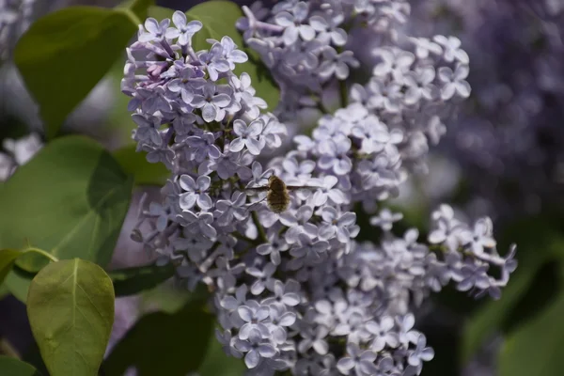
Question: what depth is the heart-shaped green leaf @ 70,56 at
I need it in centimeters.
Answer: 41.5 cm

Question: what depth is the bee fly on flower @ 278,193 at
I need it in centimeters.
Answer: 36.0 cm

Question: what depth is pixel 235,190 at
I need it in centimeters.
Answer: 36.4 cm

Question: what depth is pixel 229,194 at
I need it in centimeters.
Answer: 36.3 cm

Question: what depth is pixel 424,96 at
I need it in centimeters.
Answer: 39.5 cm

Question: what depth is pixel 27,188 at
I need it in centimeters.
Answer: 40.2 cm

